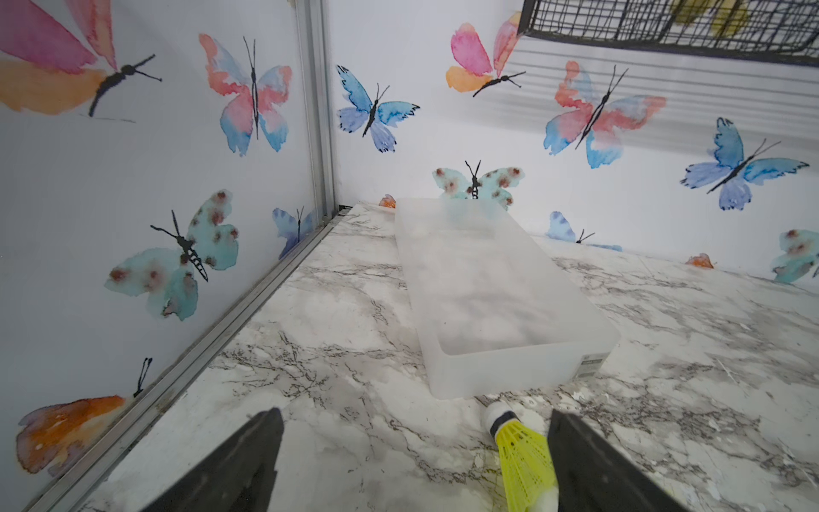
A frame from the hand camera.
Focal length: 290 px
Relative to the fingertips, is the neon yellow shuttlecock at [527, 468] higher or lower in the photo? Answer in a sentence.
The neon yellow shuttlecock at [527, 468] is lower in the photo.
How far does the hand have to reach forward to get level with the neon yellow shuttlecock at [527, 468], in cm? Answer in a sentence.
Along the gripper's pointing direction, the neon yellow shuttlecock at [527, 468] lies ahead of the fingertips by 4.7 cm.
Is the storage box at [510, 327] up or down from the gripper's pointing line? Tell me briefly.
The gripper should go down.
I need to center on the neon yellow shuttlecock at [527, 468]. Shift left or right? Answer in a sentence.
Relative to the end effector, the neon yellow shuttlecock at [527, 468] falls on the right.
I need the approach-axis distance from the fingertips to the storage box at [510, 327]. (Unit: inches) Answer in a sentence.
Moving straight along its axis, the tool tip reaches the level of the storage box at [510, 327] after 7.7 in.
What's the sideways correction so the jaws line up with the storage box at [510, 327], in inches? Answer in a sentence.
The left-right offset of the storage box at [510, 327] with respect to the end effector is 4.3 in right.
